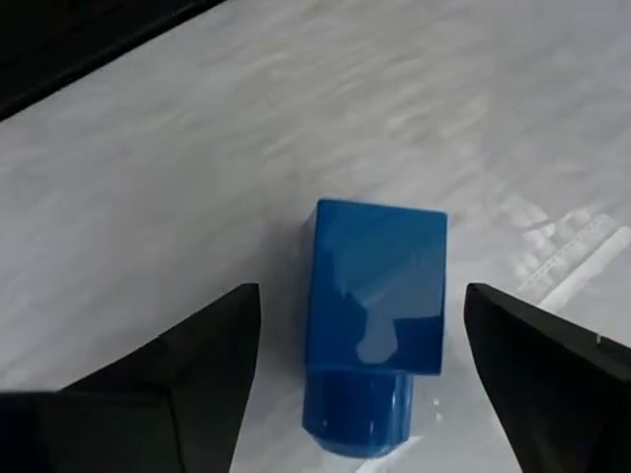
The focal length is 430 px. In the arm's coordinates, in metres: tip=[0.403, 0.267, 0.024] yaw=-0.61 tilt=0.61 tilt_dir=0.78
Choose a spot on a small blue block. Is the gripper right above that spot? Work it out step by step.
Small blue block: pixel (375, 296)
Where the gripper would land: (361, 307)
Gap right in the picture ~ 0.000 m
Gap up in the picture ~ 0.001 m
Picture right, in the arm's axes = (cos(yaw), sin(yaw)) = (cos(-0.61), sin(-0.61)) = (0.820, -0.573)
Picture up, in the arm's axes = (-sin(yaw), cos(yaw)) = (0.573, 0.820)
Move = gap right * picture right + gap up * picture up = 0.000 * (0.820, -0.573) + 0.001 * (0.573, 0.820) = (0.001, 0.001) m
Goal = tip + move = (0.403, 0.267) + (0.001, 0.001) = (0.404, 0.268) m
Length of the move = sqrt(0.001**2 + 0.001**2) = 0.001 m
Lined up (within 0.02 m)? 0.001 < 0.02, so yes
